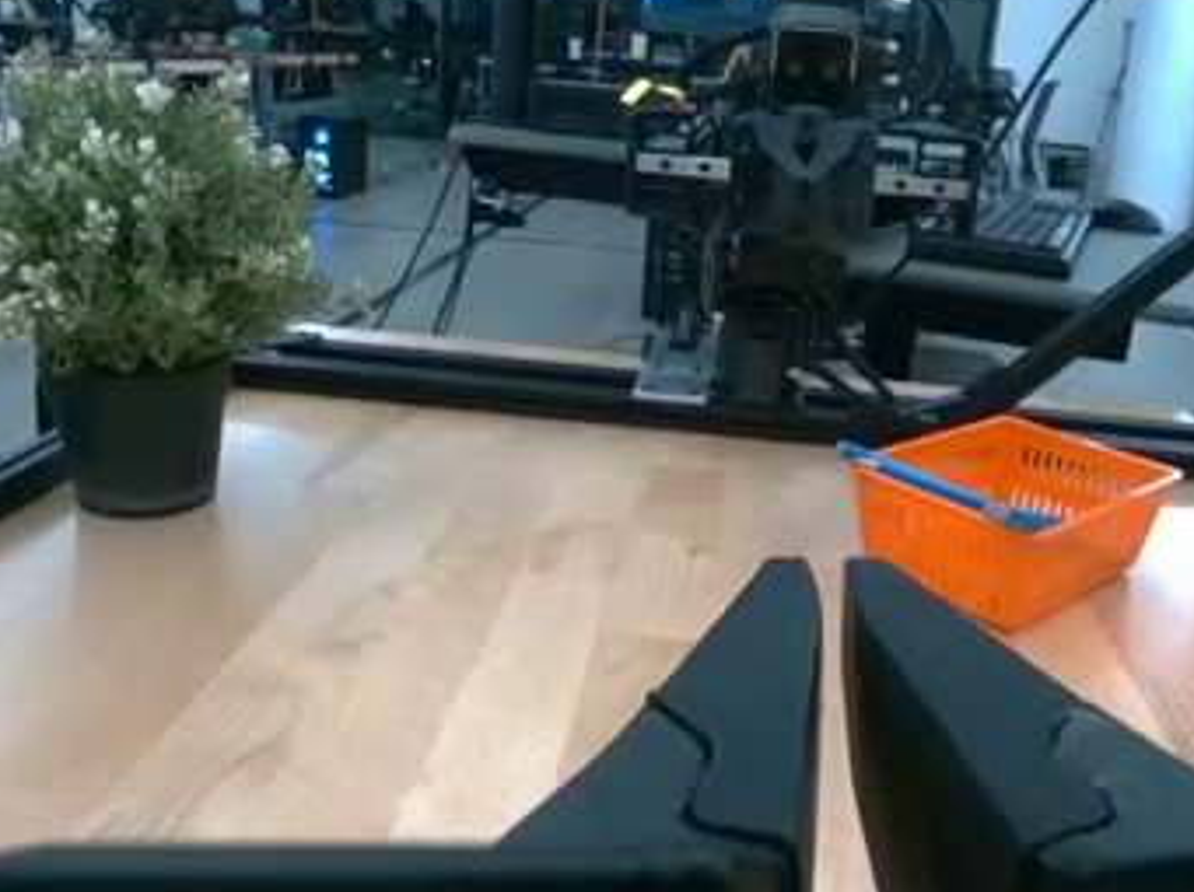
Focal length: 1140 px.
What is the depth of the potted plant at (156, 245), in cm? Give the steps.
Real span ≈ 14.1 cm
Endpoints: (29, 341), (284, 150)
Span in the image = √((284 - 29)² + (341 - 150)²) = 319 px
Distance = focal length × real span / span in the image = 1140 × 14.1 / 319 = 50.4 cm
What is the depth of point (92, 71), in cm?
52.2
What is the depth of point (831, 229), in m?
0.566
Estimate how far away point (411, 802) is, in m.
0.375
